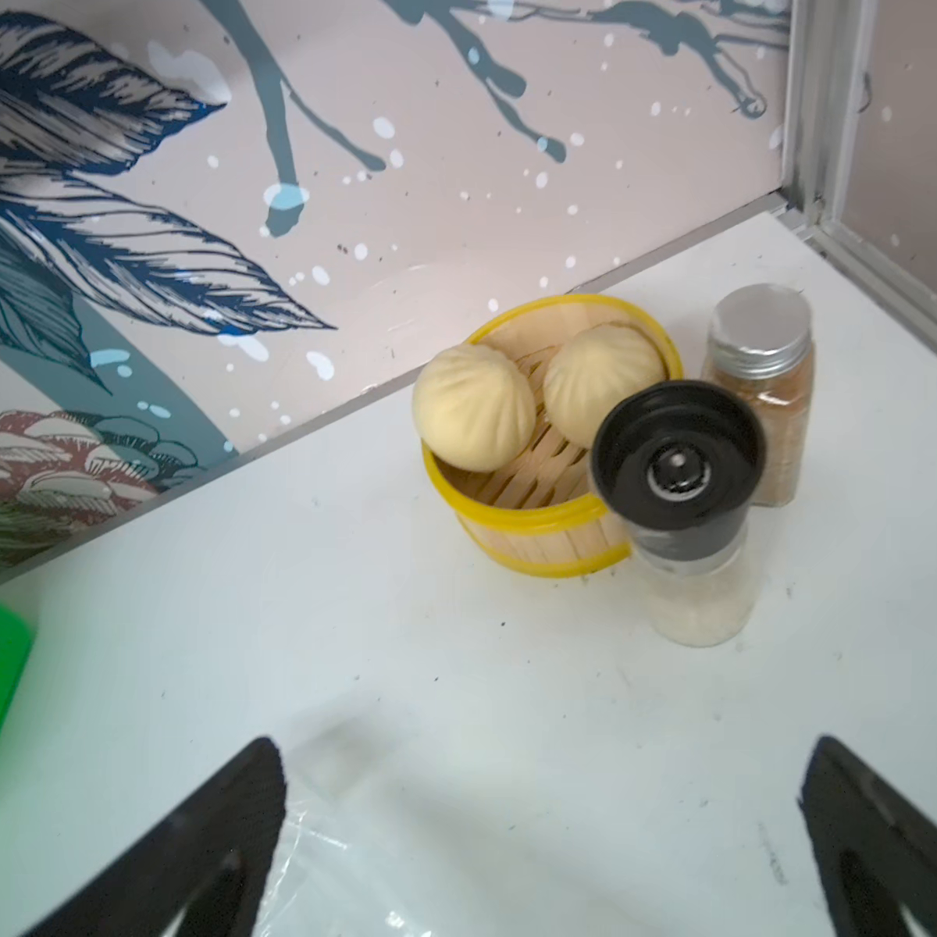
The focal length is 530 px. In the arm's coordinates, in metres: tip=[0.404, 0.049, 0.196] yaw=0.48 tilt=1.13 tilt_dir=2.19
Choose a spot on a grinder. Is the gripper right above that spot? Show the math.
Grinder: at (678, 461)
Spot straight below the gripper: (652, 839)
Offset right in the picture ≈ 0.035 m
Offset up in the picture ≈ 0.102 m
Picture right, in the arm's axes = (cos(yaw), sin(yaw)) = (cos(0.48), sin(0.48)) = (0.887, 0.462)
Picture up, in the arm's axes = (-sin(yaw), cos(yaw)) = (-0.462, 0.887)
Move = offset right × picture right + offset up × picture up = 0.035 × (0.887, 0.462) + 0.102 × (-0.462, 0.887) = (-0.016, 0.107) m
Goal = tip + move = (0.404, 0.049) + (-0.016, 0.107) = (0.388, 0.156) m
Length of the move = √((-0.016)² + 0.107²) = 0.108 m
Lined up (within 0.02 m)? 0.108 ≥ 0.02, so no
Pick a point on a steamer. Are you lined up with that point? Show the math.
Steamer: at (518, 536)
Spot straight below the gripper: (652, 839)
Offset right in the picture ≈ -0.052 m
Offset up in the picture ≈ 0.124 m
Picture right, in the arm's axes = (cos(yaw), sin(yaw)) = (cos(0.48), sin(0.48)) = (0.887, 0.462)
Picture up, in the arm's axes = (-sin(yaw), cos(yaw)) = (-0.462, 0.887)
Move = offset right × picture right + offset up × picture up = -0.052 × (0.887, 0.462) + 0.124 × (-0.462, 0.887) = (-0.103, 0.086) m
Goal = tip + move = (0.404, 0.049) + (-0.103, 0.086) = (0.301, 0.135) m
Length of the move = √((-0.103)² + 0.086²) = 0.134 m
Lined up (within 0.02 m)? 0.134 ≥ 0.02, so no
